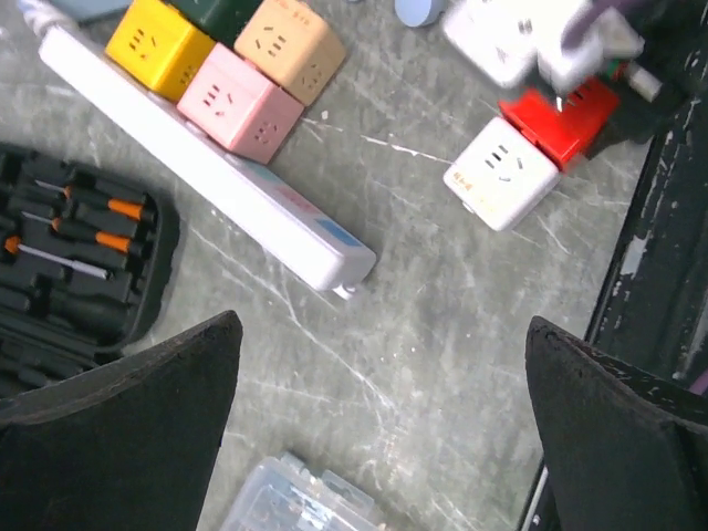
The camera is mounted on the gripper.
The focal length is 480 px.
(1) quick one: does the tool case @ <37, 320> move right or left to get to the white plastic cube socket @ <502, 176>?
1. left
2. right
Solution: 2.
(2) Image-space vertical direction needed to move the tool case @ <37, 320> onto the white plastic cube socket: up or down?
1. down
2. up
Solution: 2.
